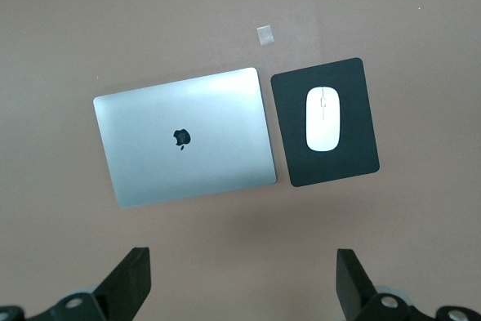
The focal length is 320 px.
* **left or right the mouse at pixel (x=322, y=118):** right
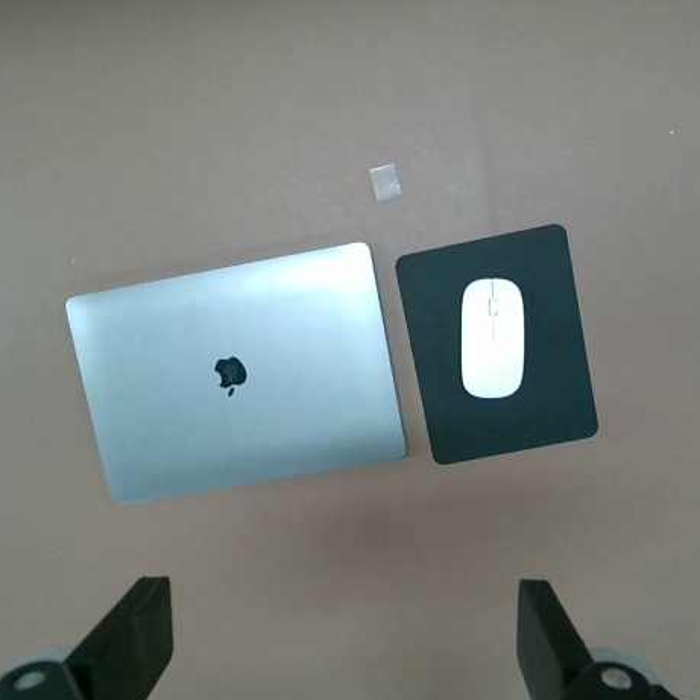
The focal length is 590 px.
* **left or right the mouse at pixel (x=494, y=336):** right
